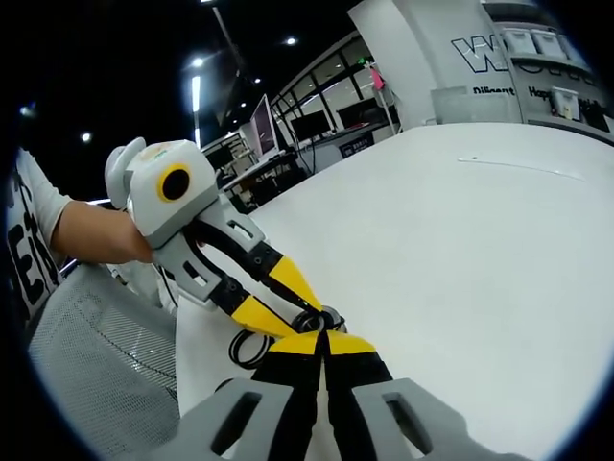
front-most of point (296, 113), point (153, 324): point (153, 324)
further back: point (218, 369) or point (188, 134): point (188, 134)
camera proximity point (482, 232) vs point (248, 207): point (482, 232)
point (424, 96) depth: 1.52 meters
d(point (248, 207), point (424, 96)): 2.84 meters
